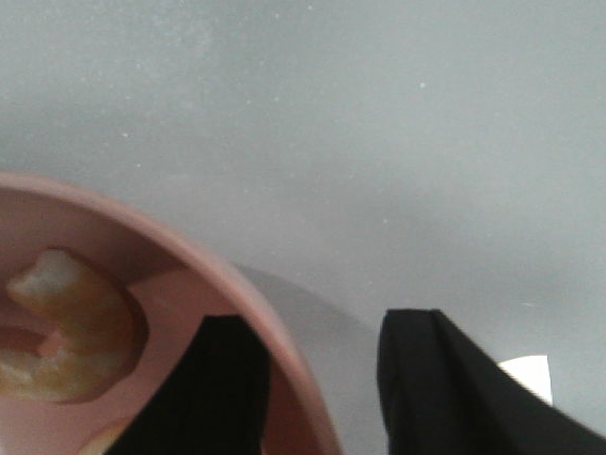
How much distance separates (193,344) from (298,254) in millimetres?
56

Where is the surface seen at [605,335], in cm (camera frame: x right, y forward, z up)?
(8.1, 14.2, -2.9)

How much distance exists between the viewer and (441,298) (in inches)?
5.77

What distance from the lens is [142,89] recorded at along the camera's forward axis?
5.96 inches

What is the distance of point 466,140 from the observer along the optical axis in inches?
5.63

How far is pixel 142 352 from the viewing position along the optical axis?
146 mm

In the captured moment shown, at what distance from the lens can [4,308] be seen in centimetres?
13.8

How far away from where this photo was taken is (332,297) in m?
0.150

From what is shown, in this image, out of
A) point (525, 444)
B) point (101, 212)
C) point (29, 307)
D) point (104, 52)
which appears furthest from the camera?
point (104, 52)

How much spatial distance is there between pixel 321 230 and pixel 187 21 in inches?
2.79

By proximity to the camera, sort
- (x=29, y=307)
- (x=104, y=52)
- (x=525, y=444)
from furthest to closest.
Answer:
(x=104, y=52) → (x=29, y=307) → (x=525, y=444)

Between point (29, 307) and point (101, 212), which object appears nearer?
point (101, 212)

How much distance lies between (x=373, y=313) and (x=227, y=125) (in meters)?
0.068

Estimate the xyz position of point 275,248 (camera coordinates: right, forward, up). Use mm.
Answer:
(-8, 150, -6)

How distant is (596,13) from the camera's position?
5.40 inches

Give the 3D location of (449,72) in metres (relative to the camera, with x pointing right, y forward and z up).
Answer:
(0.040, 0.142, 0.042)

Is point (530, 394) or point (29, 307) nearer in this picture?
point (530, 394)

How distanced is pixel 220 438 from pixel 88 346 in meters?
0.076

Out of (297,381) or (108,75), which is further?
(108,75)

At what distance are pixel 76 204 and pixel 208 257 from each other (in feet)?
0.149

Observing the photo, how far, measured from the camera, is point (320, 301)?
0.492 ft

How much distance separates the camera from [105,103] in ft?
0.500

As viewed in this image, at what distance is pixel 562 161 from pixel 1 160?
158 mm
